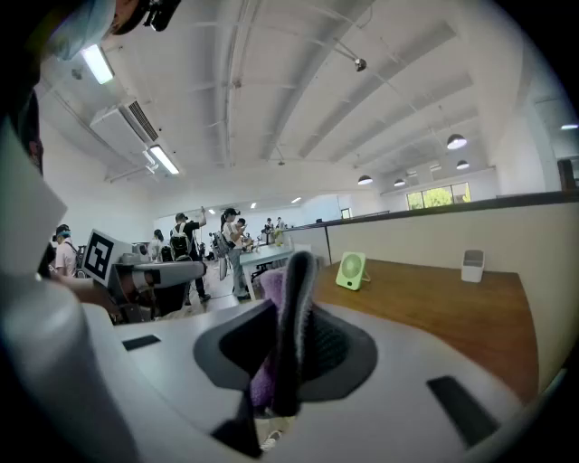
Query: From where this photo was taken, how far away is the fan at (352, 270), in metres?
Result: about 0.568 m
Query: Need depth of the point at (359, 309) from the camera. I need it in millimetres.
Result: about 402 mm
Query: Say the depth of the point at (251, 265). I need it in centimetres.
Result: about 157.8 cm
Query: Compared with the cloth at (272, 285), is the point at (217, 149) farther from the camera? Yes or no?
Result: yes
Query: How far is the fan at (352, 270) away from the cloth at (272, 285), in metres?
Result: about 0.561 m
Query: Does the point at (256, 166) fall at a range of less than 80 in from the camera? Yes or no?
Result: no
